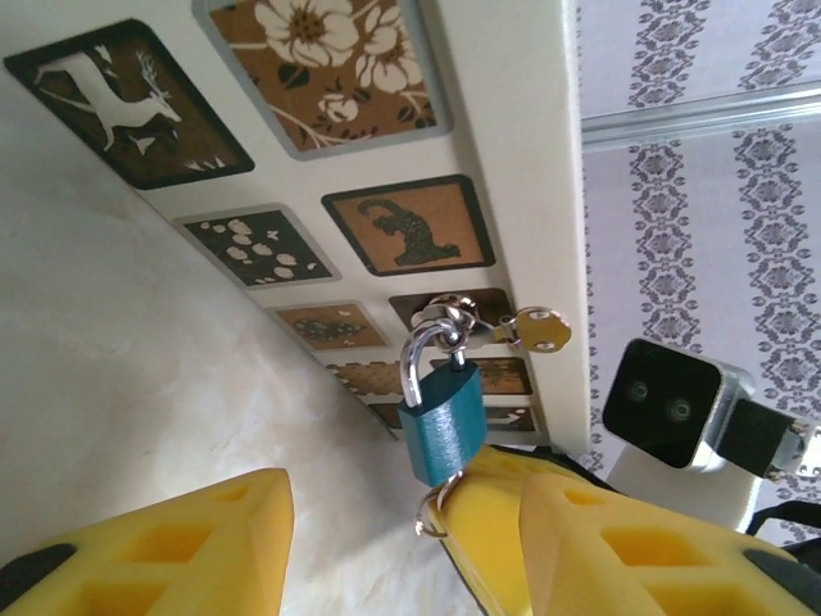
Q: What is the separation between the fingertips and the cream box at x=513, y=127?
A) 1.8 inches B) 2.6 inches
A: B)
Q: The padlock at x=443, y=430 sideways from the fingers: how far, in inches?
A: 0.4 inches to the right
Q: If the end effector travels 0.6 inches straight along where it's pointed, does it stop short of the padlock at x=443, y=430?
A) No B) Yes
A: B)
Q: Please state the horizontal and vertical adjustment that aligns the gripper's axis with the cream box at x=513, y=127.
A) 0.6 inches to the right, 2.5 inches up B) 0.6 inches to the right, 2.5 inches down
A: A)
